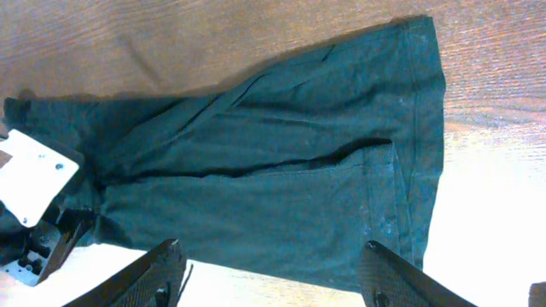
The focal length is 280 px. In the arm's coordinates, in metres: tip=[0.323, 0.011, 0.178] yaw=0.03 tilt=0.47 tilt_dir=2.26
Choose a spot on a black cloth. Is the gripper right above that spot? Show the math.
Black cloth: at (277, 170)
Where the gripper would land: (328, 177)
Error right in the image ≈ -0.051 m
Error up in the image ≈ 0.005 m
Image right, in the arm's axes = (cos(yaw), sin(yaw)) = (cos(0.03), sin(0.03)) = (1.000, 0.030)
Image up, in the arm's axes = (-sin(yaw), cos(yaw)) = (-0.030, 1.000)
Move = error right × image right + error up × image up = -0.051 × (1.000, 0.030) + 0.005 × (-0.030, 1.000) = (-0.051, 0.003) m
Goal = tip + move = (0.323, 0.011) + (-0.051, 0.003) = (0.272, 0.014) m
Distance to move = √((-0.051)² + 0.003²) = 0.051 m
Lined up (within 0.02 m)? 0.051 ≥ 0.02, so no
